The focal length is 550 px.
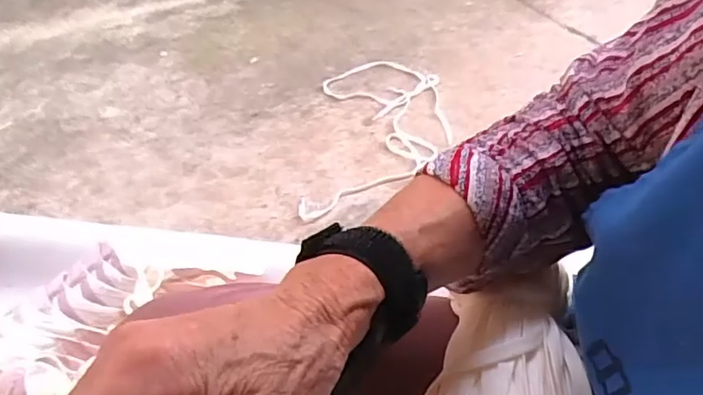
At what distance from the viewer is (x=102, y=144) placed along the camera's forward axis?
1.339m

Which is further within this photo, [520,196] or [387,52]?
[387,52]

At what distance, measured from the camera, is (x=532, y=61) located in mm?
1457

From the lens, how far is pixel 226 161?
1243mm

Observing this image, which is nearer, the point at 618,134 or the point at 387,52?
the point at 618,134

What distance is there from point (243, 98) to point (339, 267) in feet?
4.204

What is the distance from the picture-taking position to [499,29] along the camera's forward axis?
5.419 ft

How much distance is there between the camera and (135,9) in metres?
2.033

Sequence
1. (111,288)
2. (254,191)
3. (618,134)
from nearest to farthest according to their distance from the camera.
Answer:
(618,134) < (111,288) < (254,191)

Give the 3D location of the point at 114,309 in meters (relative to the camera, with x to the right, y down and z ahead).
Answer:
(-0.313, 0.149, 0.766)

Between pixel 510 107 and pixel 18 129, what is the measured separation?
120.5 cm

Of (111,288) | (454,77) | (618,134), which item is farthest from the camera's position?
(454,77)

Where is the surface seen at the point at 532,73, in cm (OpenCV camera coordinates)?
(46.6, -32.0, 139.5)

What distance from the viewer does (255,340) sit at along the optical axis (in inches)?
7.74

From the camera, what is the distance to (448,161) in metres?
0.287

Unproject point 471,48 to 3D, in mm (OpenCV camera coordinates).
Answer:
(348, -430, 1584)

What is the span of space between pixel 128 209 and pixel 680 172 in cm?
108.9

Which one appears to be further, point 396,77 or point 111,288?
point 396,77

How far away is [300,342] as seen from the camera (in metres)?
0.205

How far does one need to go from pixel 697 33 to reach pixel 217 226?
0.938 m

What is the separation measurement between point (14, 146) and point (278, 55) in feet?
2.292

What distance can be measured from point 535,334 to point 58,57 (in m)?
1.779

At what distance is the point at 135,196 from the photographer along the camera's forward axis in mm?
1177
